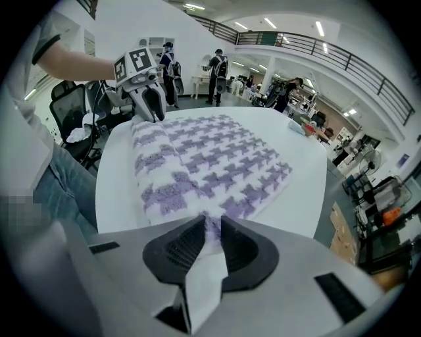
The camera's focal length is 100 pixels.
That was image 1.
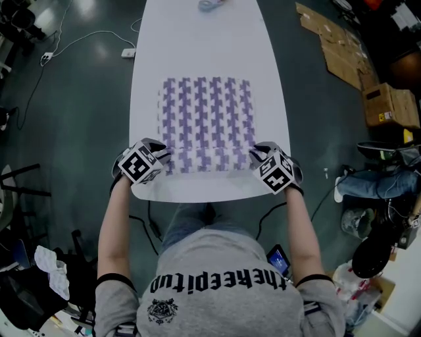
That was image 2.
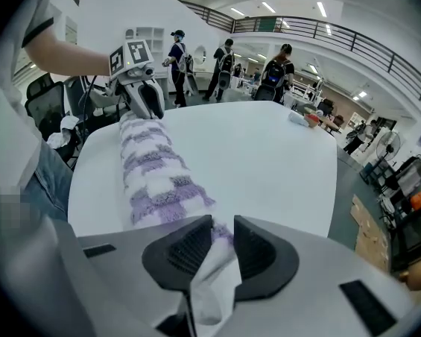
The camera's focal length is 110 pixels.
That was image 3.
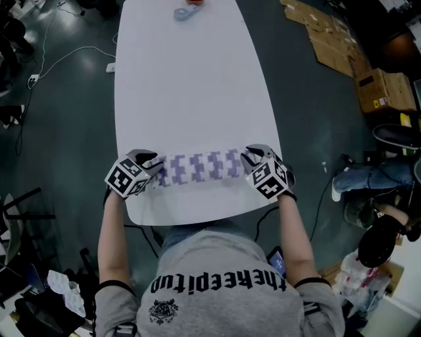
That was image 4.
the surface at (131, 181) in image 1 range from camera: 152 mm
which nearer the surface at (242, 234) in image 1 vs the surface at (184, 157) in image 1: the surface at (242, 234) in image 1
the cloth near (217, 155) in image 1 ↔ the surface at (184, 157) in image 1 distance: 75 mm
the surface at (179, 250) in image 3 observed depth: 64 mm
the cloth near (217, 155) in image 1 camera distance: 227 mm
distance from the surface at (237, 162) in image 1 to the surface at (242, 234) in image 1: 170 mm
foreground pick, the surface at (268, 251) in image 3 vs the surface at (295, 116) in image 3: the surface at (268, 251) in image 3
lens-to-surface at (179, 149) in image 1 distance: 222 mm
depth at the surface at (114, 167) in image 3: 200 mm
